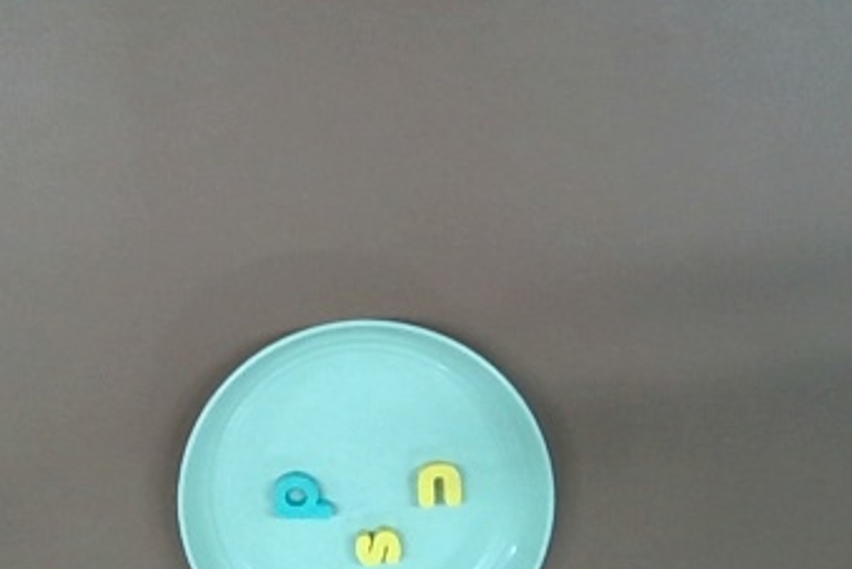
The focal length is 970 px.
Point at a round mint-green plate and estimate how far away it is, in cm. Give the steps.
Position in the image: (309, 447)
Edge pixels: (179, 501), (552, 501)
Apparent size = 552 - 179 = 373 px
Real size ≈ 19.8 cm
Distance = focal length × real size / apparent size = 970 × 19.8 / 373 = 51.5 cm
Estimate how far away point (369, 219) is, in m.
0.519
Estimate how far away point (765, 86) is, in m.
0.507
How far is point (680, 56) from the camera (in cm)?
50.7
